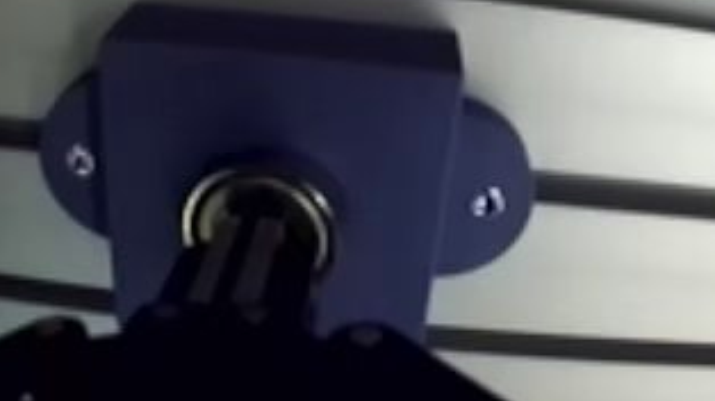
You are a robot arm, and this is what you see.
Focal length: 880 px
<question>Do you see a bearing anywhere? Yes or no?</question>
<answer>Yes</answer>
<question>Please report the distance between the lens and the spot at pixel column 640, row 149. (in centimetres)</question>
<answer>20.3 centimeters</answer>
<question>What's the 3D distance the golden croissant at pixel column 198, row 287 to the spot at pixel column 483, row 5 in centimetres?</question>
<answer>There isn't a golden croissant in this view.</answer>
